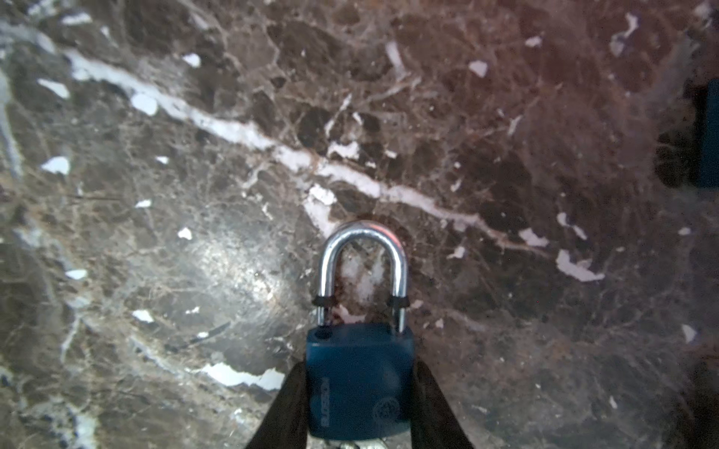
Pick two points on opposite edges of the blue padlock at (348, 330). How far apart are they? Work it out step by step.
Real size ≈ 3.5 cm
Edge pixels: (310, 330), (410, 330)
Apparent size = 410 − 310 = 100 px
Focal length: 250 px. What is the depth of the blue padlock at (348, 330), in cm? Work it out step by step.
Depth = focal length × real size ÷ apparent size = 250 × 3.5 ÷ 100 = 8.8 cm
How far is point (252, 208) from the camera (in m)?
0.09
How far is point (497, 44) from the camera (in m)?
0.08
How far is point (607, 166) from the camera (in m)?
0.09
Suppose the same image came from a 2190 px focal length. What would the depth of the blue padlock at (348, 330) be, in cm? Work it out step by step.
Depth = focal length × real size ÷ apparent size = 2190 × 3.5 ÷ 100 = 76.7 cm
